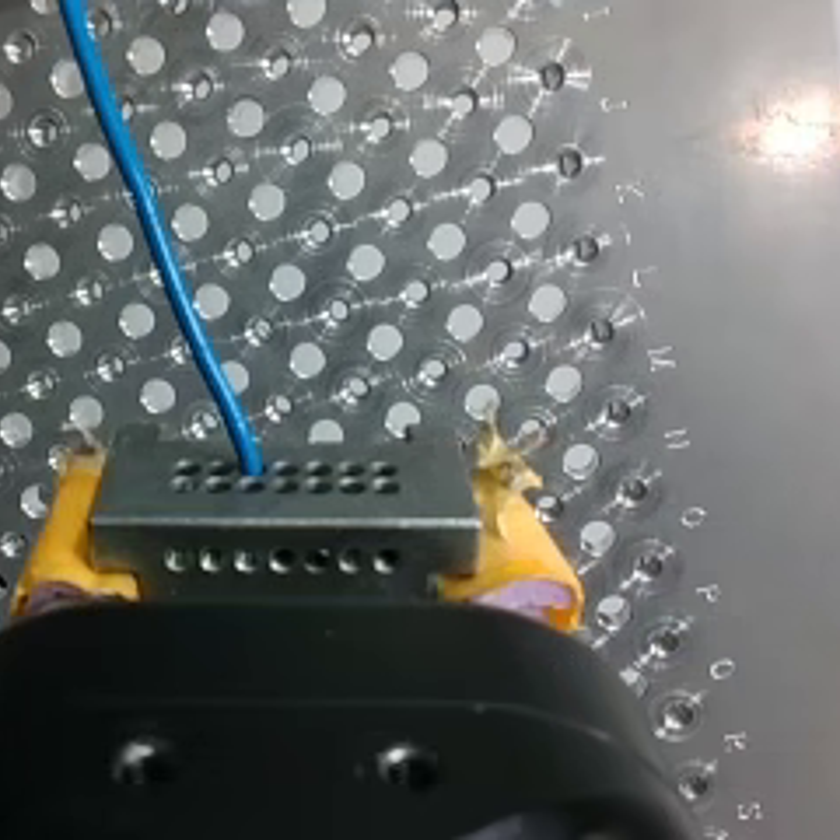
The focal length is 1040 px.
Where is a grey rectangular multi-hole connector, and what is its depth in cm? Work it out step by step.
Location: (351, 523)
Edges: (96, 514), (477, 514)
Size in pixels = 477 − 96 = 381 px
True size ≈ 4.2 cm
Distance from the camera = focal length × true size ÷ size in pixels = 1040 × 4.2 ÷ 381 = 11.5 cm
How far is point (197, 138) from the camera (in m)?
0.257
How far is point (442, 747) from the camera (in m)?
0.074
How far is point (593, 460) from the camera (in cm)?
25.9
